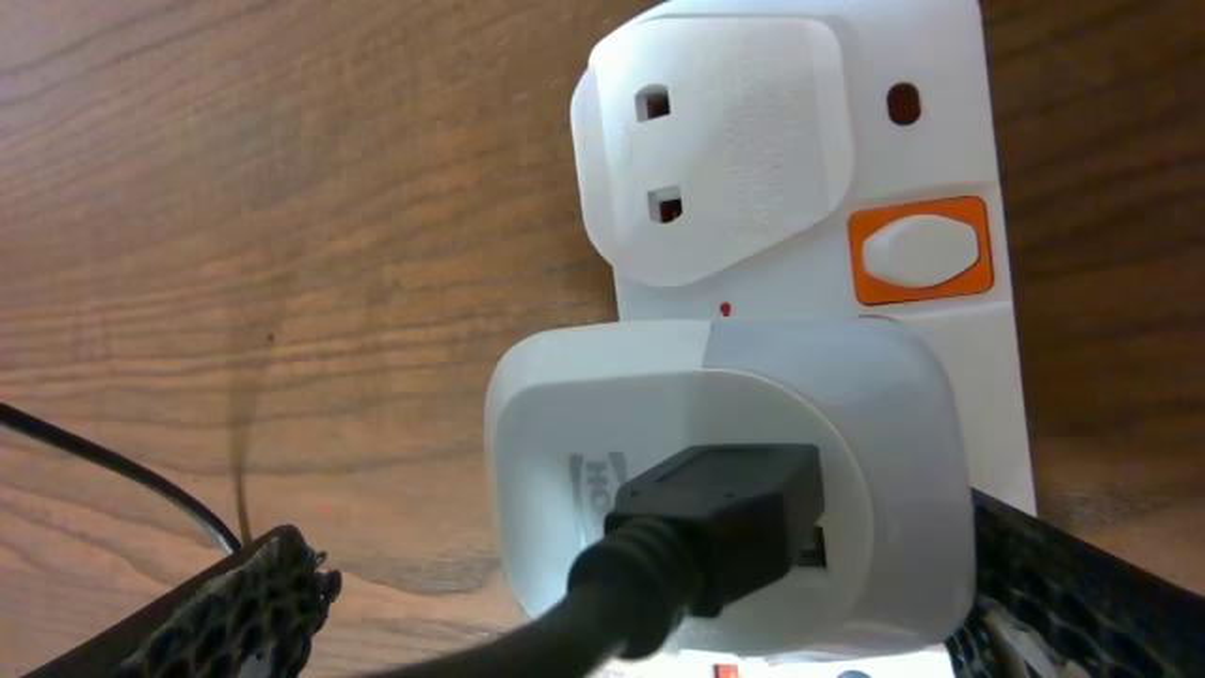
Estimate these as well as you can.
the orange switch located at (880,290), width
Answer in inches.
0.6
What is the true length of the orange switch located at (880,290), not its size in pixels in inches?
0.8
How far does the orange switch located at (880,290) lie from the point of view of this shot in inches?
3.8
